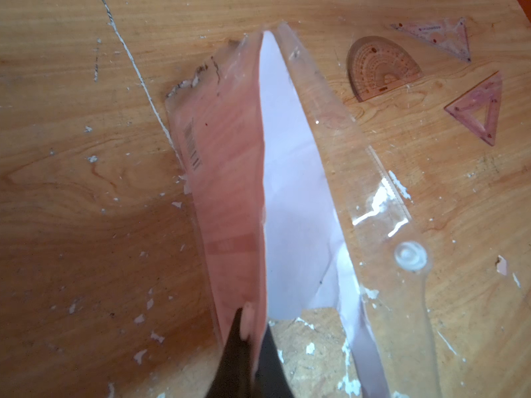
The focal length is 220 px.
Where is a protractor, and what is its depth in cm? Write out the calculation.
Location: (381, 67)
Edge pixels: (368, 36), (391, 90)
Size in the image = sqrt((391 - 368)**2 + (90 - 36)**2) = 59 px
True size ~ 5.8 cm
Depth = focal length * true size / size in the image = 220 * 5.8 / 59 = 21.6 cm
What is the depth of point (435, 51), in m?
0.252
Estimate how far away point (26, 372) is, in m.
0.104
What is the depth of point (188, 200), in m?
0.142
